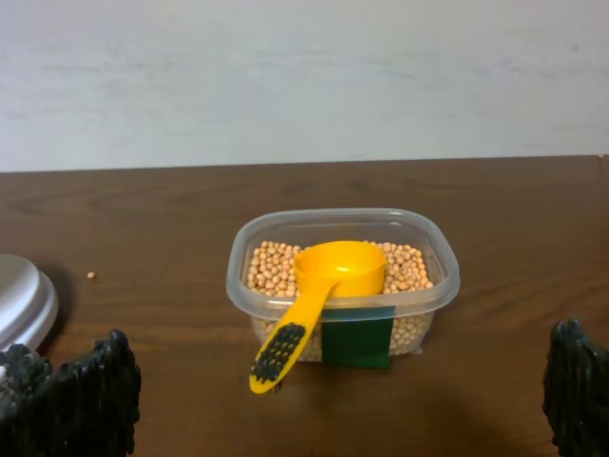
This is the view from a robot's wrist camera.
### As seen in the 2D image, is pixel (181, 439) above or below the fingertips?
below

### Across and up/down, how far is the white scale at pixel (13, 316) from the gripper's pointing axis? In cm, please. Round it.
23 to the left; 11 down

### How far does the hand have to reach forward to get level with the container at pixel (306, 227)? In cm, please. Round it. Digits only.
24

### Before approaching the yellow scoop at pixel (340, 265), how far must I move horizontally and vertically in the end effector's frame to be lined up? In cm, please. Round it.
1 to the right; 8 down

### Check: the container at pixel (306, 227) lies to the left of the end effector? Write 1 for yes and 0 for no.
1

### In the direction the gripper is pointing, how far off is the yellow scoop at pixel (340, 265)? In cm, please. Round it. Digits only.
19

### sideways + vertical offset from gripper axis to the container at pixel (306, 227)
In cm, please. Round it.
2 to the left; 7 down

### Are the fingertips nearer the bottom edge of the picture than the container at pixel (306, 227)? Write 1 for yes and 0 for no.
1

